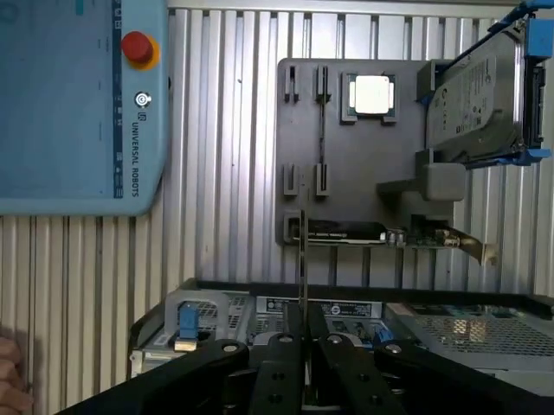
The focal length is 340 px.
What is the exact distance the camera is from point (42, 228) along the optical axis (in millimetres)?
405

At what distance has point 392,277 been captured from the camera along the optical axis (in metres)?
0.406

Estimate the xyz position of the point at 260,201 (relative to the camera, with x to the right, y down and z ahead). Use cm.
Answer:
(-1.8, -1.1, 40.3)

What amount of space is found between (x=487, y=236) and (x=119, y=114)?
44.5 centimetres

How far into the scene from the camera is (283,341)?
0.363 feet

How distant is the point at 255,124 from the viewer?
1.324 feet

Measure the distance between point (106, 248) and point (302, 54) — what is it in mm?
327

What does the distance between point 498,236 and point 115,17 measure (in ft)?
1.636

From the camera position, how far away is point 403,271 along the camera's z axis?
15.97 inches

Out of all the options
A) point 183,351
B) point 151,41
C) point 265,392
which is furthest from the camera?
point 151,41

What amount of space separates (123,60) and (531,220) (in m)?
0.501

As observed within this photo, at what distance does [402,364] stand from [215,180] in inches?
13.22

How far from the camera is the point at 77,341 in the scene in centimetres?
40.7

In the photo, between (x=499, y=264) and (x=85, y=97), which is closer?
(x=85, y=97)

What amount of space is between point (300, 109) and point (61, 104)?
0.263 metres

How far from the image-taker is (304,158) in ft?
1.286

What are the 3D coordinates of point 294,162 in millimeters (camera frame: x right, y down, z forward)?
(21, -57, 392)

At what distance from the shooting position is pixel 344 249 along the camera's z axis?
1.329ft

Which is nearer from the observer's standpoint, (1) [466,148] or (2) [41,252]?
(1) [466,148]

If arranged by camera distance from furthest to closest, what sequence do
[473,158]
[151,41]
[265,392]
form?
[151,41] → [473,158] → [265,392]

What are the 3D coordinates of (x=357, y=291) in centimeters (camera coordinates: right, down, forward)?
(9.3, 9.2, 38.8)

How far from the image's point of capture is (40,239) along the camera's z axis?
40.5cm
